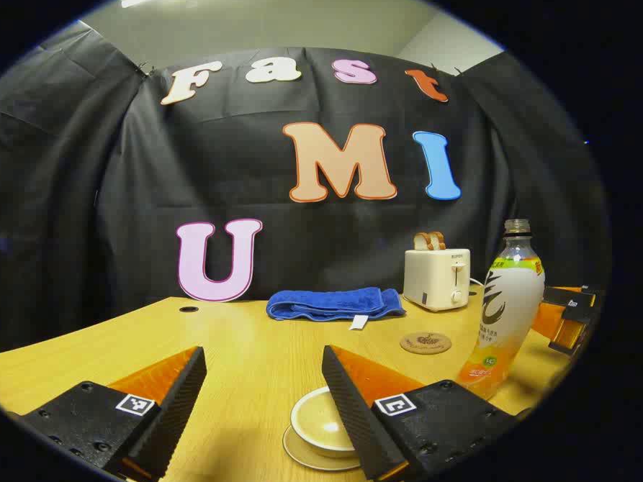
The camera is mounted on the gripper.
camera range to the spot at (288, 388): 216 millimeters.
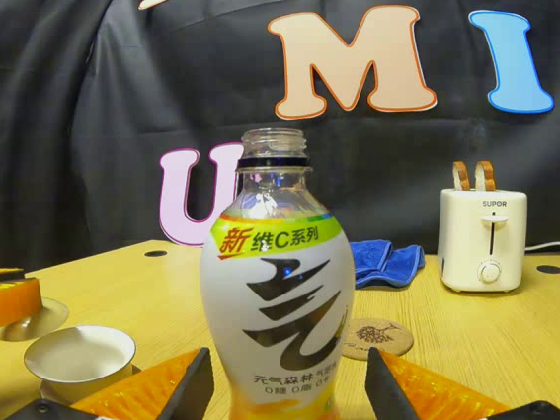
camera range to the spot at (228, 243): 97 millimeters.
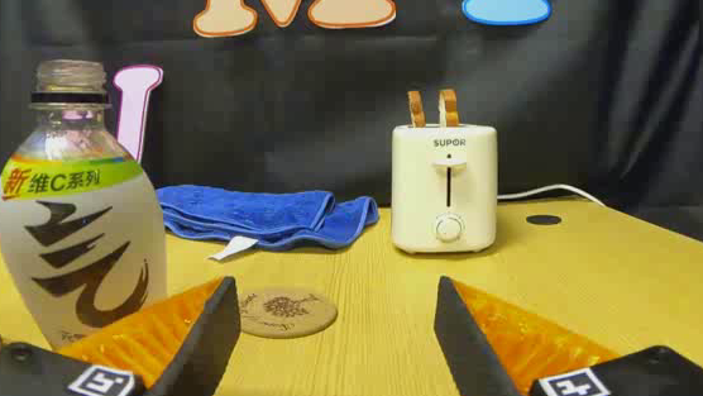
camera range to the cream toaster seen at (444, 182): 355 millimeters.
